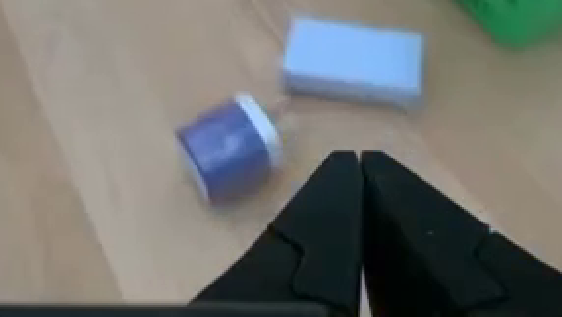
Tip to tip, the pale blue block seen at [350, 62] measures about 0.061m.
